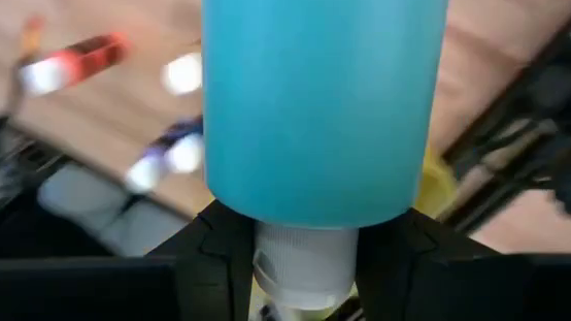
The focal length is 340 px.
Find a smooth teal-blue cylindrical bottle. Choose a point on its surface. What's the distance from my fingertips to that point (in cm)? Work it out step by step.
Where the fingertips would meet: at (306, 190), depth ≈ 10.9 cm
Smooth teal-blue cylindrical bottle: at (324, 17), depth ≈ 5.9 cm
Forward = object depth - fingertip depth = 5.9 - 10.9 = -5.0 cm
Right of the fingertips ≈ -0.2 cm
Down from the fingertips ≈ -3.9 cm
Straight-line distance = √(forward² + right² + down²) = √((-5.0)² + (-0.2)² + (-3.9)²) = 6.3 cm
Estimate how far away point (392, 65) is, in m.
0.063
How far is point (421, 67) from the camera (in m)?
0.067
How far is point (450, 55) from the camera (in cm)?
28.3
